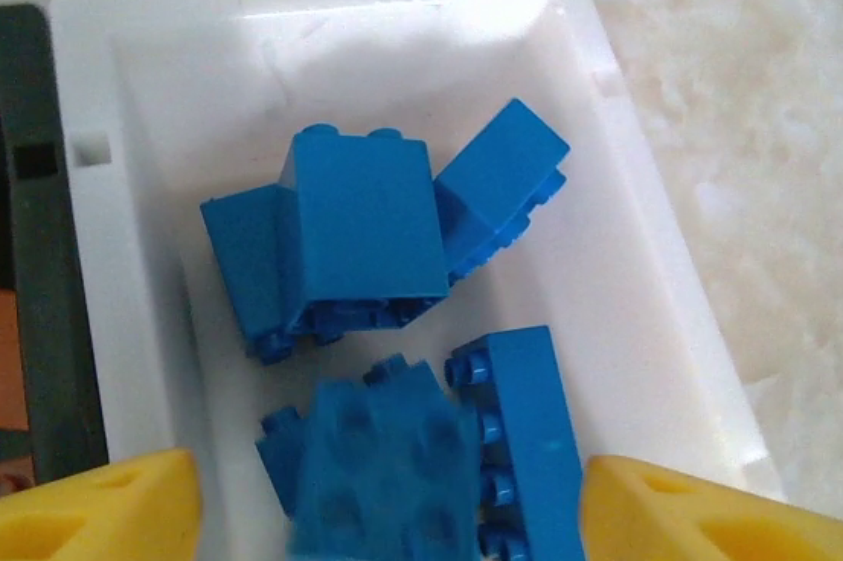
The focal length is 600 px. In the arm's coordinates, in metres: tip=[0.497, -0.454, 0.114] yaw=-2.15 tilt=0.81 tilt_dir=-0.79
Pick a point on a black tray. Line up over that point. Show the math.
Black tray: at (60, 307)
Where the gripper would land: (350, 481)
Offset right in the image ≈ -0.056 m
Offset up in the image ≈ 0.028 m
Image right, in the arm's axes = (cos(yaw), sin(yaw)) = (cos(-2.15), sin(-2.15)) = (-0.547, -0.837)
Image up, in the arm's axes = (-sin(yaw), cos(yaw)) = (0.837, -0.547)
Move = offset right * image right + offset up * image up = -0.056 * (-0.547, -0.837) + 0.028 * (0.837, -0.547) = (0.054, 0.032) m
Target = tip + move = (0.497, -0.454) + (0.054, 0.032) = (0.551, -0.422) m
Distance to move = sqrt(0.054^2 + 0.032^2) = 0.063 m
Lined up to begin with (within 0.02 m)? 0.063 >= 0.02, so no
